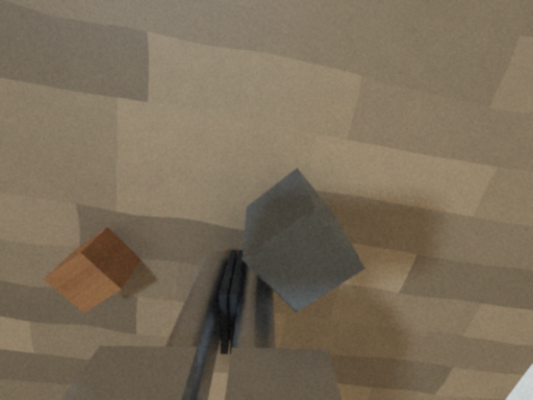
claw alignment to the cube at (94, 270) = left: 5.5 centimeters, then up: 0.6 centimeters
measured fingertip distance to the block at (297, 243) = 4.6 centimeters
the spot at (399, 397) L/R of the gripper = right
fingertips to the spot at (322, 64) = 8.9 centimeters
hand lateral shift for the spot at (365, 72) = right: 5.0 centimeters
